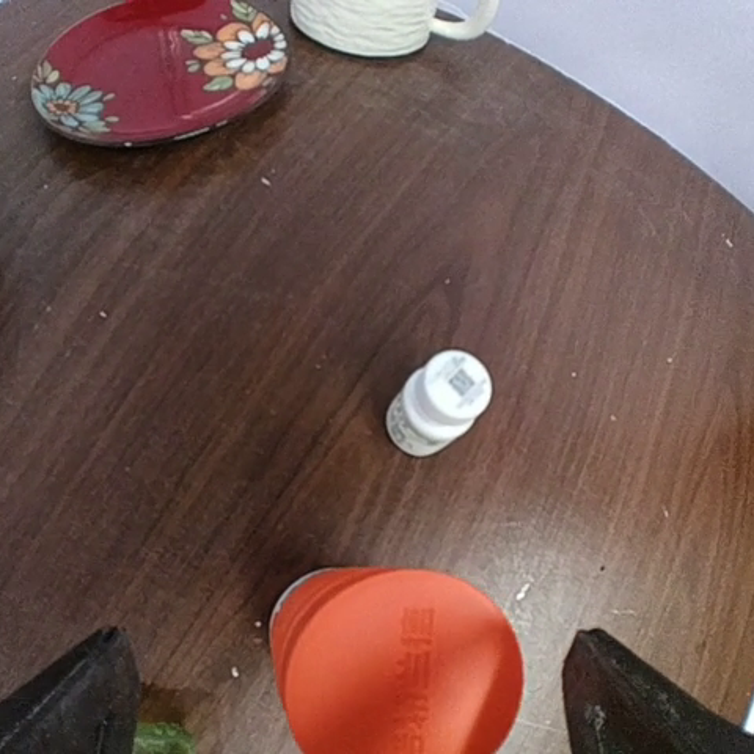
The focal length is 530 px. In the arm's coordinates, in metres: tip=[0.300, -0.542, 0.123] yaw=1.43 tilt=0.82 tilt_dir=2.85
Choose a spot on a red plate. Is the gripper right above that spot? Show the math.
Red plate: at (146, 71)
Where the gripper would land: (351, 665)
Gap right in the image ≈ -0.113 m
Gap up in the image ≈ 0.294 m
Image right, in the arm's axes = (cos(yaw), sin(yaw)) = (cos(1.43), sin(1.43)) = (0.140, 0.990)
Image up, in the arm's axes = (-sin(yaw), cos(yaw)) = (-0.990, 0.140)
Move = gap right * image right + gap up * image up = -0.113 * (0.140, 0.990) + 0.294 * (-0.990, 0.140) = (-0.307, -0.071) m
Target = tip + move = (0.300, -0.542) + (-0.307, -0.071) = (-0.007, -0.613) m
Length of the move = sqrt((-0.307)^2 + (-0.071)^2) = 0.315 m
Lined up (within 0.02 m)? 0.315 >= 0.02, so no
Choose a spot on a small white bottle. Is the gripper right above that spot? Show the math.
Small white bottle: at (446, 393)
Where the gripper would land: (351, 665)
Gap right in the image ≈ 0.041 m
Gap up in the image ≈ 0.081 m
Image right, in the arm's axes = (cos(yaw), sin(yaw)) = (cos(1.43), sin(1.43)) = (0.140, 0.990)
Image up, in the arm's axes = (-sin(yaw), cos(yaw)) = (-0.990, 0.140)
Move = gap right * image right + gap up * image up = 0.041 * (0.140, 0.990) + 0.081 * (-0.990, 0.140) = (-0.074, 0.052) m
Target = tip + move = (0.300, -0.542) + (-0.074, 0.052) = (0.226, -0.490) m
Length of the move = sqrt((-0.074)^2 + 0.052^2) = 0.090 m
Lined up (within 0.02 m)? 0.090 >= 0.02, so no
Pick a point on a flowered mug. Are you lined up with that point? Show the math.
Flowered mug: at (358, 27)
Where the gripper would land: (351, 665)
Gap right in the image ≈ 0.015 m
Gap up in the image ≈ 0.332 m
Image right, in the arm's axes = (cos(yaw), sin(yaw)) = (cos(1.43), sin(1.43)) = (0.140, 0.990)
Image up, in the arm's axes = (-sin(yaw), cos(yaw)) = (-0.990, 0.140)
Move = gap right * image right + gap up * image up = 0.015 * (0.140, 0.990) + 0.332 * (-0.990, 0.140) = (-0.327, 0.061) m
Target = tip + move = (0.300, -0.542) + (-0.327, 0.061) = (-0.027, -0.481) m
Length of the move = sqrt((-0.327)^2 + 0.061^2) = 0.333 m
Lined up (within 0.02 m)? 0.333 >= 0.02, so no
